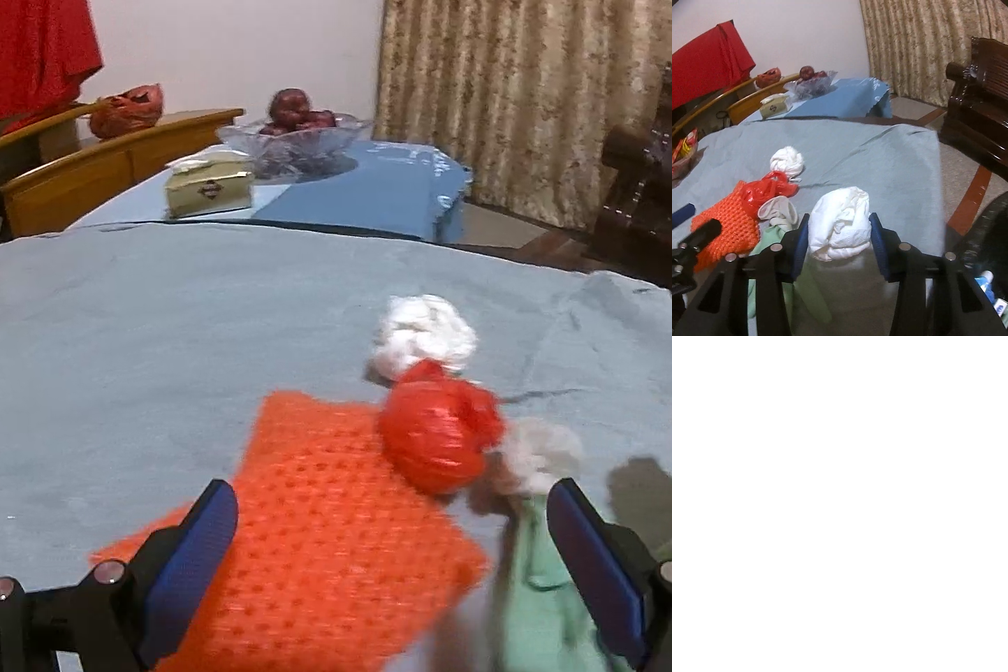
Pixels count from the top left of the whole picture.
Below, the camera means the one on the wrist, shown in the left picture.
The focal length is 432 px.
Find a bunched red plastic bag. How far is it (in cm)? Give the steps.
Pixel: (438, 434)
Edges: (384, 400), (486, 461)
Span in the image = sqrt((486 - 384)**2 + (461 - 400)**2) = 119 px
Real span ~ 5.2 cm
Distance = focal length * real span / span in the image = 432 * 5.2 / 119 = 18.9 cm
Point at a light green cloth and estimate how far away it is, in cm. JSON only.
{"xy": [550, 627], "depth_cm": 14.8}
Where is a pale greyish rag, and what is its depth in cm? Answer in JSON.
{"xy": [537, 451], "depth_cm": 18.3}
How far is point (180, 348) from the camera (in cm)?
28.2
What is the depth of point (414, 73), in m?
1.96
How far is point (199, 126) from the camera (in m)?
1.10
